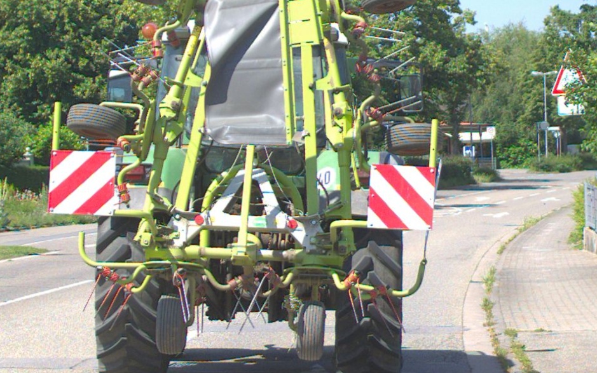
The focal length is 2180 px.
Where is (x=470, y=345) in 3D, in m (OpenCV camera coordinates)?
(1.63, 1.49, 20.55)

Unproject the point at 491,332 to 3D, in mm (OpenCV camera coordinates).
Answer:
(2008, 1507, 22655)

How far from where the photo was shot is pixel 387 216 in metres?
13.2

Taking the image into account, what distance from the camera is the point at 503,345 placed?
20.7 m

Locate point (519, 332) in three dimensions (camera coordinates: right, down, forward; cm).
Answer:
(224, 147, 2208)

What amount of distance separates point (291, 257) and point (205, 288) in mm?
1809

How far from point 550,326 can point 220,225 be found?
9329 mm

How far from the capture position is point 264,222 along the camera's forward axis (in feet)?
46.8

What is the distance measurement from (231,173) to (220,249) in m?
1.03

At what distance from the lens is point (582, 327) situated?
74.0ft

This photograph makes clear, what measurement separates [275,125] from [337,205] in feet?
4.93

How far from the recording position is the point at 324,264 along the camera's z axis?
14.4 metres

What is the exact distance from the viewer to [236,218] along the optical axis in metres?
14.4

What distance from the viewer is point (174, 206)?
14367mm

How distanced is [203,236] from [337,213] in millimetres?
1265

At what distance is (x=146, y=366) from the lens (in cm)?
1597

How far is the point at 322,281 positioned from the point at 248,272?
6.27 ft

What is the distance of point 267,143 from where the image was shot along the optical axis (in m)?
13.7
